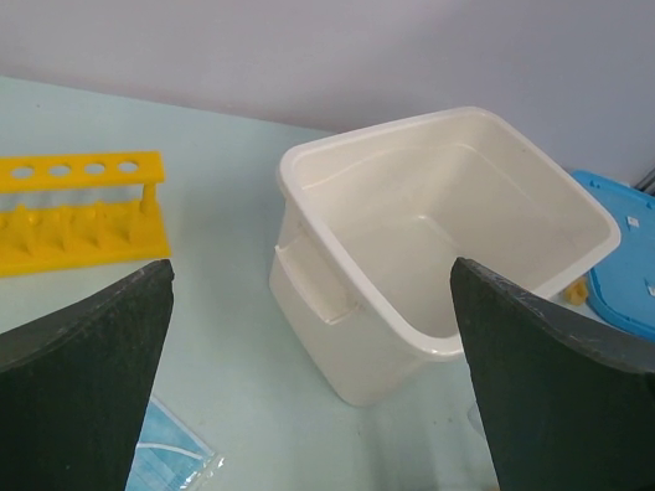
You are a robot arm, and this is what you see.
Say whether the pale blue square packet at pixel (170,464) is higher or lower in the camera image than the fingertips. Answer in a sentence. In the camera image, the pale blue square packet at pixel (170,464) appears lower than the fingertips.
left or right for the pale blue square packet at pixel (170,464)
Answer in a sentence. The lateral correction needed for the pale blue square packet at pixel (170,464) is to the left.
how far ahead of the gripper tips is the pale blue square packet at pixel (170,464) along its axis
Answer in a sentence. In the pointing direction, the distance still to close between the jaws and the pale blue square packet at pixel (170,464) is 17 mm.
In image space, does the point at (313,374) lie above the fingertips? No.
